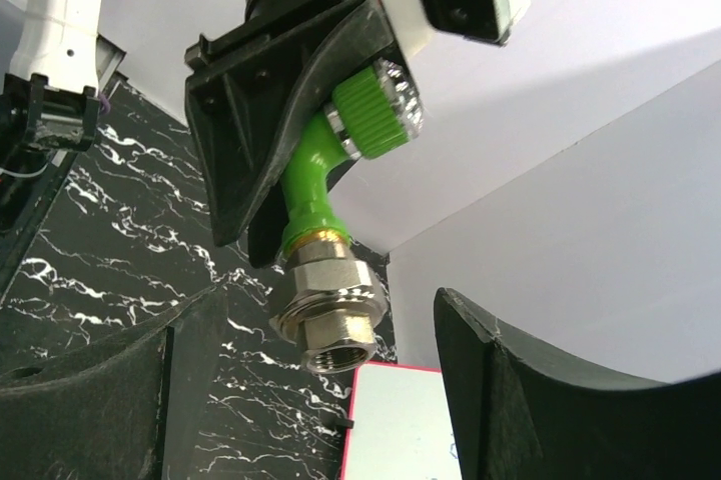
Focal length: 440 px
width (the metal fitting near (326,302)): 3.8 cm
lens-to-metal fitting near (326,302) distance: 14.1 cm
